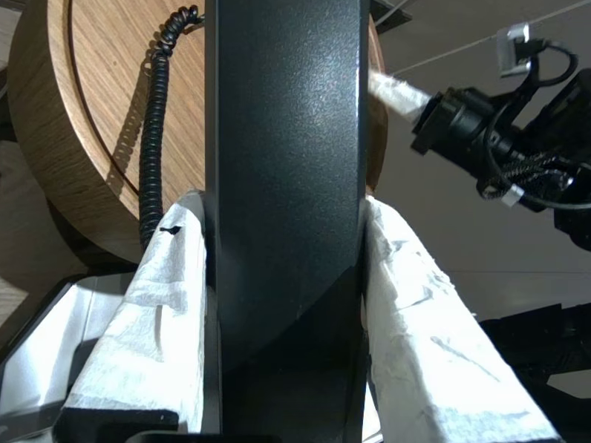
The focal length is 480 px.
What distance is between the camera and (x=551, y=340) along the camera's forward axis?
23.22 inches

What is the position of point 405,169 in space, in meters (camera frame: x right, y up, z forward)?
(0.265, 0.126, 1.222)

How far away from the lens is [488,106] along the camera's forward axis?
1.575 ft

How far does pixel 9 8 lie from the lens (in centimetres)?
84.0

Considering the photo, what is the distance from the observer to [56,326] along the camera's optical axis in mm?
636

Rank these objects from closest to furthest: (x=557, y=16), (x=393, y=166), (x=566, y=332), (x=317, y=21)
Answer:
(x=317, y=21)
(x=566, y=332)
(x=557, y=16)
(x=393, y=166)

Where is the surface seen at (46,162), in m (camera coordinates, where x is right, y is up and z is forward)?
(-0.221, 0.052, 0.406)

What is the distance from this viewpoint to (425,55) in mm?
1226

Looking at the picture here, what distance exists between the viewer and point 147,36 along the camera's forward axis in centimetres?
42.0

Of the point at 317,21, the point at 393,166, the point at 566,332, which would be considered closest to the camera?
the point at 317,21

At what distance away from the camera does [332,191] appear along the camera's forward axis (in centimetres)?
9.3

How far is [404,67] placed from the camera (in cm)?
127.3

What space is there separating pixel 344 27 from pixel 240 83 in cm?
2.1

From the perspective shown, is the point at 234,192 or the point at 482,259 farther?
the point at 482,259

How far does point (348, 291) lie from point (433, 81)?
120.7 centimetres

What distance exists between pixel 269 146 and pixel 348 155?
15mm

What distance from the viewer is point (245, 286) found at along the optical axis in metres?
0.093

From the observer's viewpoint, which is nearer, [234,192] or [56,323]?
[234,192]

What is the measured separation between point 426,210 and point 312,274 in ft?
3.636

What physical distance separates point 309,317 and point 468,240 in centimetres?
103.7

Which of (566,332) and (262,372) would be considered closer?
(262,372)

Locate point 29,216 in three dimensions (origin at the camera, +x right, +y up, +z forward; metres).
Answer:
(-0.503, 0.010, 0.856)

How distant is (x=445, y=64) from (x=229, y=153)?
120.7 centimetres
